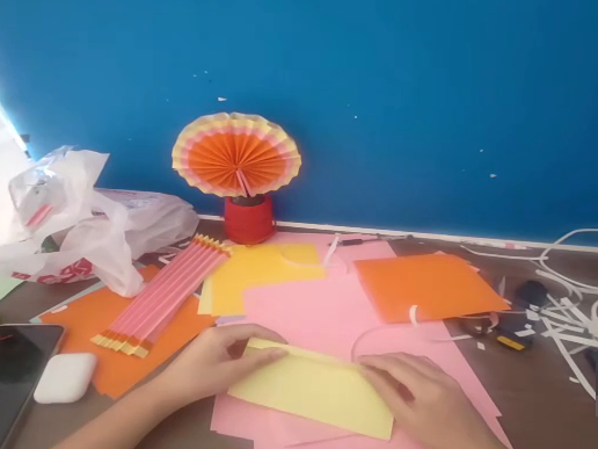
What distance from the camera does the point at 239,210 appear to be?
1.629ft

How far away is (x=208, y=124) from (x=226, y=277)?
9.69 inches

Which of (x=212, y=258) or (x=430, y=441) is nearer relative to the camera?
(x=430, y=441)

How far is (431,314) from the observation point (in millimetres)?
442

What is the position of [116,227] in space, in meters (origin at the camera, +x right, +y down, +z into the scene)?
(-0.193, 0.003, 0.374)

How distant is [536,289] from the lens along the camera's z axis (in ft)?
1.65

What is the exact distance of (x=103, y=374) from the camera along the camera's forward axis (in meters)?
0.34

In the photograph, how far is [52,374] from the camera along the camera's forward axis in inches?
12.85

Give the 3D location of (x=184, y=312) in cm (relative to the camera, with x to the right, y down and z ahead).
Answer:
(-13.4, 13.5, 41.8)

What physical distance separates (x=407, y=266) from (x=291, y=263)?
15.5cm

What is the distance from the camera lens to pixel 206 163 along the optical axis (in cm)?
41.9

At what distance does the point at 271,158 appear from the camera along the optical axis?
1.400ft

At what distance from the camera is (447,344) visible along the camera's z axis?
41.2cm

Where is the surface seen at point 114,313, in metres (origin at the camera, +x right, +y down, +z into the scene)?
(-0.210, 0.133, 0.401)

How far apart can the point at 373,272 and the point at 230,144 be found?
0.28 m

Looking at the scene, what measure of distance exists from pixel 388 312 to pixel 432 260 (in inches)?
5.57

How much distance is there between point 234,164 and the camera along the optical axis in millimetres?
425

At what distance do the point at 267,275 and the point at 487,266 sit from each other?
0.31 metres

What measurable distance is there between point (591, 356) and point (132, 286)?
0.51m

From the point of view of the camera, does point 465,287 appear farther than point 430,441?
Yes
